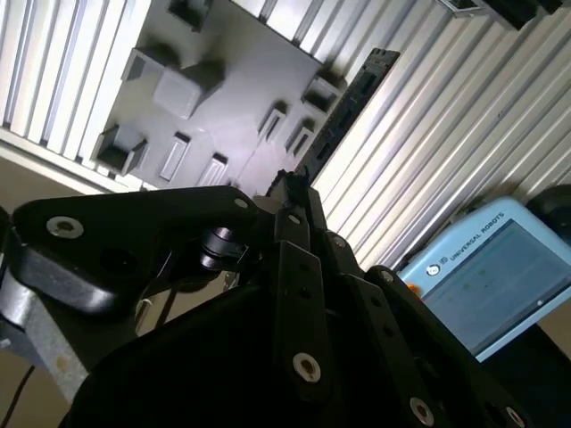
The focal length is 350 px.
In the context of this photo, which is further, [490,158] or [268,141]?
[490,158]

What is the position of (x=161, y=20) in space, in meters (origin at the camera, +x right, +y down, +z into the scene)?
(-0.120, -0.190, 0.343)

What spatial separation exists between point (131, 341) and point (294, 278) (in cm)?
3.8

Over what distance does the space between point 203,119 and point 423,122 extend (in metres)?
0.245

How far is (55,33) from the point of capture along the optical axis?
35.0 cm

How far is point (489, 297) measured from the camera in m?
0.473

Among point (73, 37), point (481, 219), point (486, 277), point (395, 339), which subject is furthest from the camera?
point (486, 277)

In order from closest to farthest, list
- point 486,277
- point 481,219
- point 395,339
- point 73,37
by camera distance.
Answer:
point 395,339, point 73,37, point 481,219, point 486,277

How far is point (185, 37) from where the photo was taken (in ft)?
1.147

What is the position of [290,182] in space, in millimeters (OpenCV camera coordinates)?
(3, -13, 153)

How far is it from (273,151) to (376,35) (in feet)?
0.526

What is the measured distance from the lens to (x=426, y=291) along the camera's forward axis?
456 millimetres

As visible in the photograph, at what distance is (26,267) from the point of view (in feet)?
0.212

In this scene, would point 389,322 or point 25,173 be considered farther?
point 25,173

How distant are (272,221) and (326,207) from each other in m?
0.334

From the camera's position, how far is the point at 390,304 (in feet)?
0.346

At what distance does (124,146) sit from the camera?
0.399 m

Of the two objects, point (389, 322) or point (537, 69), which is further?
point (537, 69)

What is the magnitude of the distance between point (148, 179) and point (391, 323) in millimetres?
386

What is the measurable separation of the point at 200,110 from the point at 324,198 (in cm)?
17.9

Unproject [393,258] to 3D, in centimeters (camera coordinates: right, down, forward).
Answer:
(15.0, 6.1, 48.2)

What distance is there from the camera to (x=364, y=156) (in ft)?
1.362

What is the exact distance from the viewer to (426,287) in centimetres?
45.3
